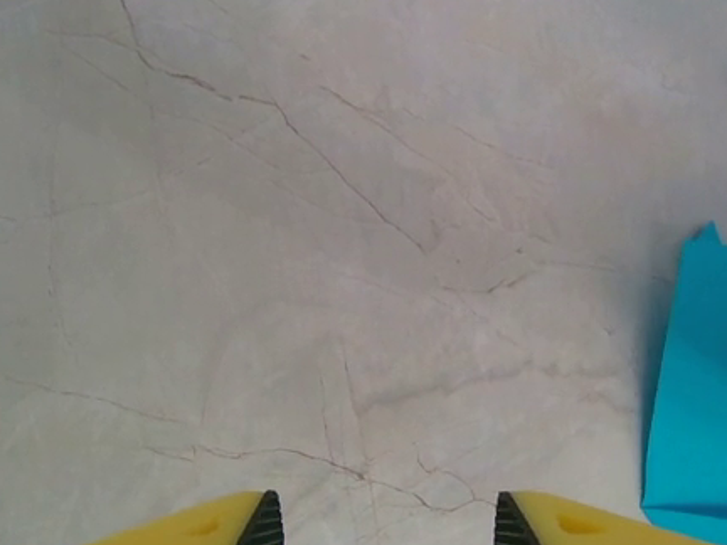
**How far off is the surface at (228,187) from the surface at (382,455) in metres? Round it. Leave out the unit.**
0.08

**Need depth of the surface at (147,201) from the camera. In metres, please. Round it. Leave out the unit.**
0.16

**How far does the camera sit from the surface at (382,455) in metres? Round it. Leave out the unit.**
0.18

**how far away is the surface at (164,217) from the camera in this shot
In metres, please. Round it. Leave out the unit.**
0.16

